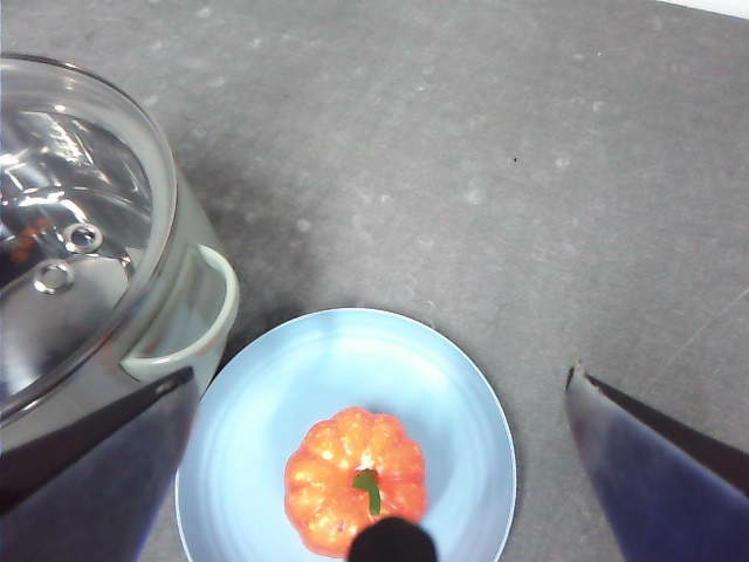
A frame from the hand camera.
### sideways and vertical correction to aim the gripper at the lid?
Left by 19.2 cm, then up by 1.6 cm

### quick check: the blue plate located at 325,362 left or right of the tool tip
Left

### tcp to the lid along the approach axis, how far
23.3 cm

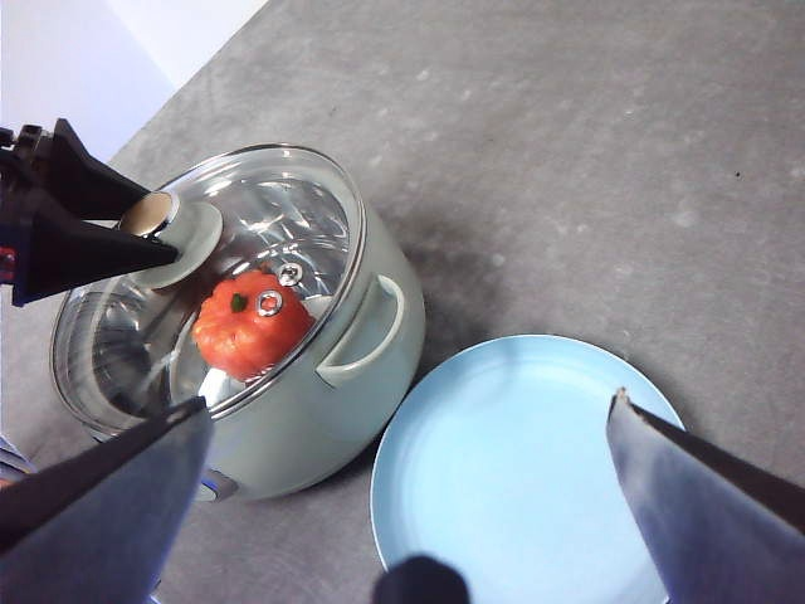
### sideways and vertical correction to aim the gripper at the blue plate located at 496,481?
Right by 5.5 cm, then down by 17.4 cm

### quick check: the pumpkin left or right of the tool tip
Left

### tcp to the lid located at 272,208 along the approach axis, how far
34.4 cm

